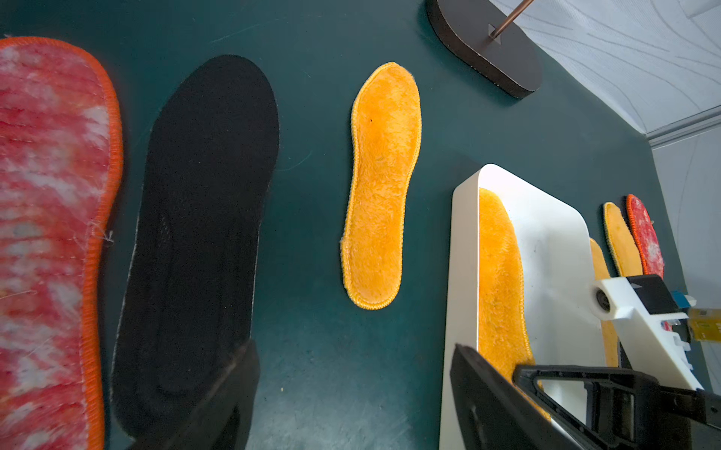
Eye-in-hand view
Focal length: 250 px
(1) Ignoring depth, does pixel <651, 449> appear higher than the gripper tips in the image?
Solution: No.
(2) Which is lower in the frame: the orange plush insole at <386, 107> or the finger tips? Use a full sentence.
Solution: In the frame, the finger tips appear lower than the orange plush insole at <386, 107>.
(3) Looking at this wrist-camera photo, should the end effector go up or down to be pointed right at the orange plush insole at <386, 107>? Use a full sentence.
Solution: To be aimed dead at the orange plush insole at <386, 107>, I should move in my camera view up.
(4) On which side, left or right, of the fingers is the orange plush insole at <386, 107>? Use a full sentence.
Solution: To bring the tool in line with the orange plush insole at <386, 107>, nudge it right.
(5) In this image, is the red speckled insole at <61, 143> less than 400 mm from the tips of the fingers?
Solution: yes
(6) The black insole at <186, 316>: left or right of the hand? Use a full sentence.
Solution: Horizontally, the black insole at <186, 316> is offset from the gripper to the left.
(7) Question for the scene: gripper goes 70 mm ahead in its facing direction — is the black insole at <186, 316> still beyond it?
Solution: no
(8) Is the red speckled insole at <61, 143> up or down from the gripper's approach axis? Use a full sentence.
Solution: To aim directly at the red speckled insole at <61, 143>, the end effector must shift, in its own frame, up.
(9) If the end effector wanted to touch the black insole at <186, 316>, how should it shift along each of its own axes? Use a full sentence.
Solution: Measured from the fingertips in the gripper's frame, the black insole at <186, 316> lies 100 mm left, 26 mm down and 45 mm forward.
